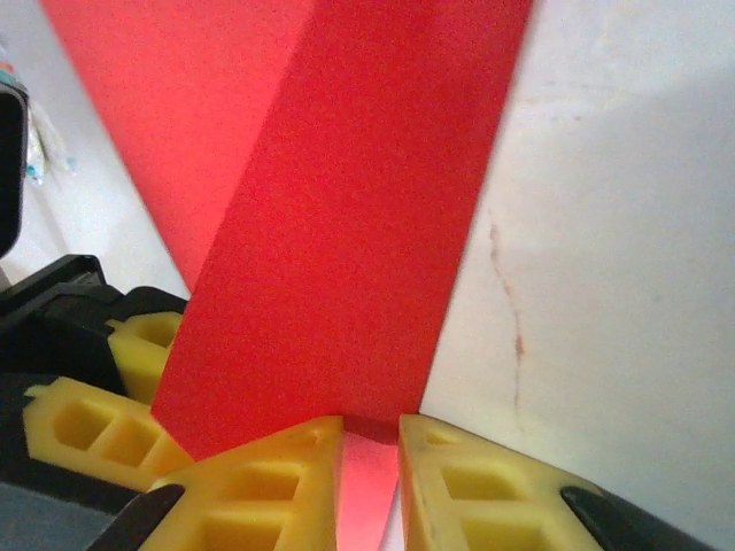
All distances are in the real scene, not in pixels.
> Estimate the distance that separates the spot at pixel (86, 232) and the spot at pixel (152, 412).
around 35.5cm
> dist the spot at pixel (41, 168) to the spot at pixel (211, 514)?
around 45.3cm
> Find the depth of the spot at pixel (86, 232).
around 38.8cm
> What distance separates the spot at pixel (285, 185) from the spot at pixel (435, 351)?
around 4.0cm
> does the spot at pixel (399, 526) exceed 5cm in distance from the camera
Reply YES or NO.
YES
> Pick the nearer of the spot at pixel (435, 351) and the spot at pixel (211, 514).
the spot at pixel (211, 514)
